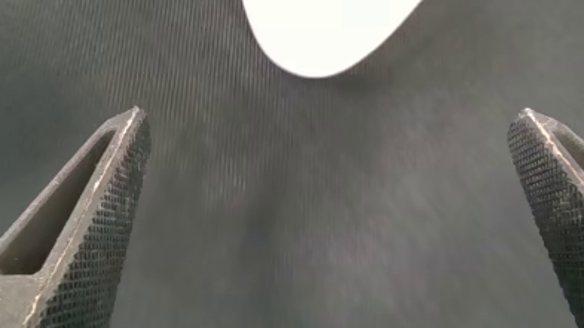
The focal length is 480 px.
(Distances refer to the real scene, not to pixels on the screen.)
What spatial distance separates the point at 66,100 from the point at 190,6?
66mm

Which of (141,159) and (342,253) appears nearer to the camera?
(141,159)

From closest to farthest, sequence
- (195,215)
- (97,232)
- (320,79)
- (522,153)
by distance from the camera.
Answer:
1. (97,232)
2. (522,153)
3. (195,215)
4. (320,79)

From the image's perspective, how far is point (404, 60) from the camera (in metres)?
0.21

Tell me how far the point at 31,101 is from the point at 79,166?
106mm

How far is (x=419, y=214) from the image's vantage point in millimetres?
194

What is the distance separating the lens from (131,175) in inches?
4.43

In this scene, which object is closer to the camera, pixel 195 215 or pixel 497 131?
pixel 195 215

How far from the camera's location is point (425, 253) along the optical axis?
0.19 m

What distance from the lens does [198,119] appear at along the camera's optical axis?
193 millimetres

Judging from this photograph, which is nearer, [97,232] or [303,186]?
[97,232]

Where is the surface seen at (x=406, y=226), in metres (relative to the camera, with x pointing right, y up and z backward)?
(0.045, -0.025, -0.192)

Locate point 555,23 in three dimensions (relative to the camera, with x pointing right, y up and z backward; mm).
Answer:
(127, 68, -231)

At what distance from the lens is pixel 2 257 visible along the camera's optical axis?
81mm

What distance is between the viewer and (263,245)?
183 mm

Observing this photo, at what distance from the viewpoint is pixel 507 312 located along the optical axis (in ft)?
0.61

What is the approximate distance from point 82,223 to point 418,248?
13.7 cm

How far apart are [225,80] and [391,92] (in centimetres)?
7.2

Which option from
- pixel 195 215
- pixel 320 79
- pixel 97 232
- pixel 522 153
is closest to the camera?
pixel 97 232

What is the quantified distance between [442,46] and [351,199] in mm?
85

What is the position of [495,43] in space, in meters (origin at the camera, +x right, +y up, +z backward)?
(0.095, 0.056, -0.222)

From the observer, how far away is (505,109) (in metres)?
0.21

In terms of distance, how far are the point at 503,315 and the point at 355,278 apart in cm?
5.9
